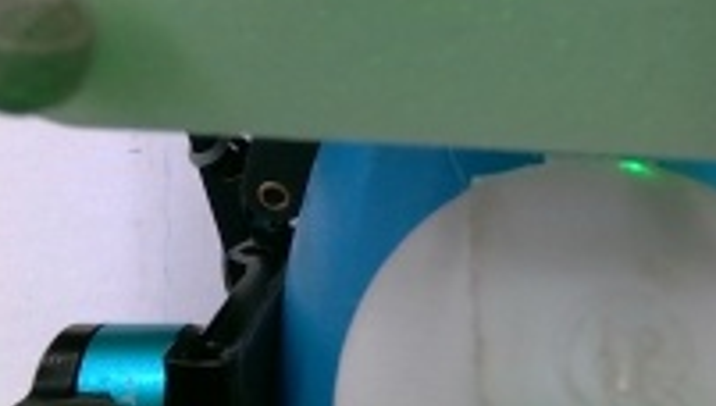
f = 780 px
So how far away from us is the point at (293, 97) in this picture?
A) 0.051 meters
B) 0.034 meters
A) 0.051 meters
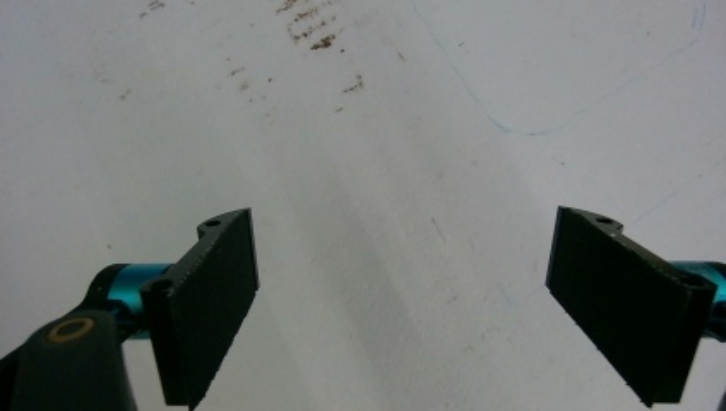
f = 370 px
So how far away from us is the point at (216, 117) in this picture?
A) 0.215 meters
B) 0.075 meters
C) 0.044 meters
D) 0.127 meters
A) 0.215 meters
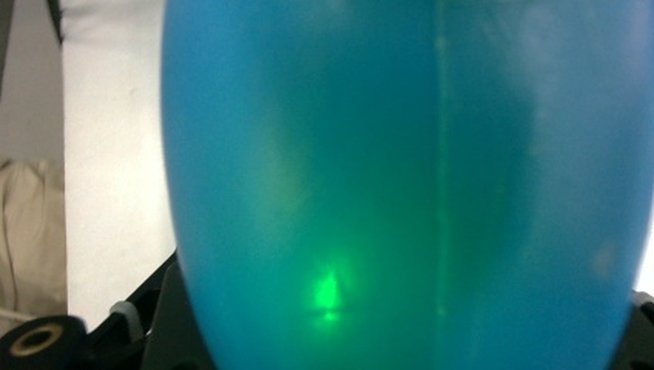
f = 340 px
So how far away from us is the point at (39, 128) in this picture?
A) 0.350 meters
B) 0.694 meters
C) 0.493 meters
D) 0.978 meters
D) 0.978 meters
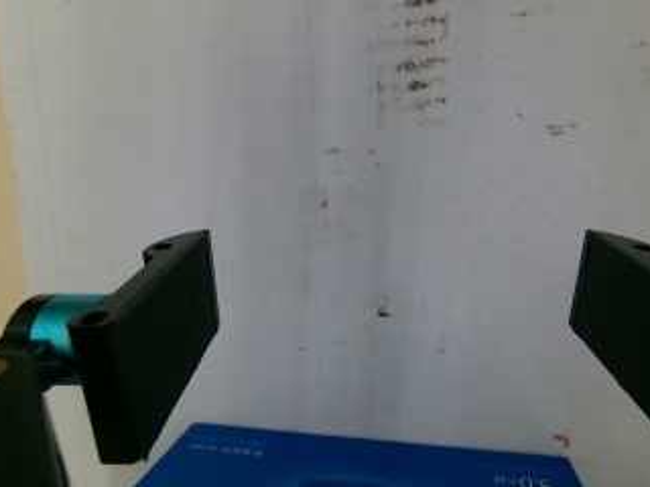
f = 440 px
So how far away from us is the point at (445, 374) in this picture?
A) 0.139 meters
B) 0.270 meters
B) 0.270 meters
